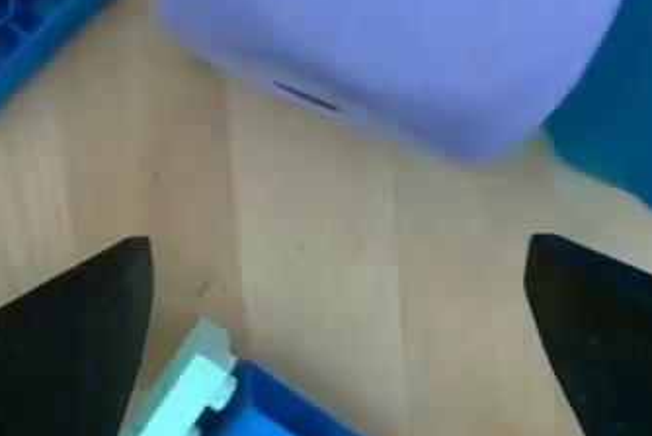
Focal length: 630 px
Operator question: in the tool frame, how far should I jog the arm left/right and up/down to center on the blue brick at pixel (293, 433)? Left: 0.6 cm, down: 6.2 cm
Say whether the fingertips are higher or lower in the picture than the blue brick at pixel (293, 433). Higher
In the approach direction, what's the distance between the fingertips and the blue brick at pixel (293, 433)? Approximately 2.4 cm
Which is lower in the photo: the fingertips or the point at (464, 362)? The point at (464, 362)
